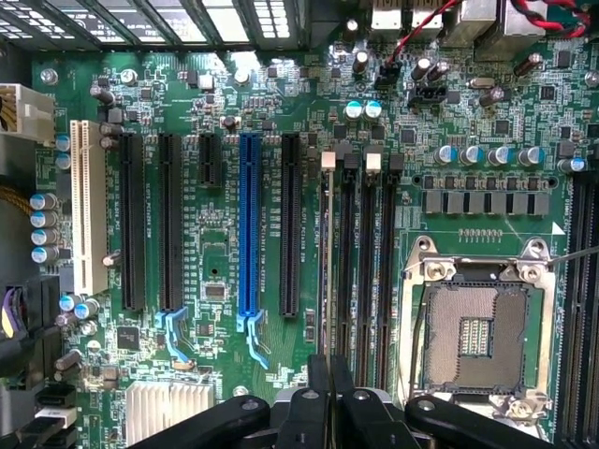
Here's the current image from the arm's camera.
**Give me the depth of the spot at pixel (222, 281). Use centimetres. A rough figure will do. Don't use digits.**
Nineteen centimetres.

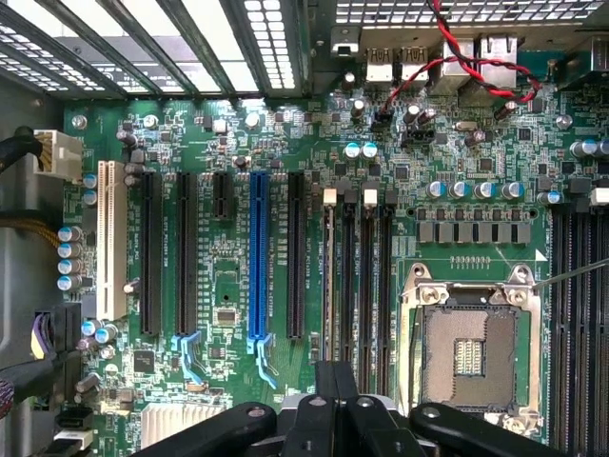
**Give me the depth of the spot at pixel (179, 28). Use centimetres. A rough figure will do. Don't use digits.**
Fourteen centimetres.

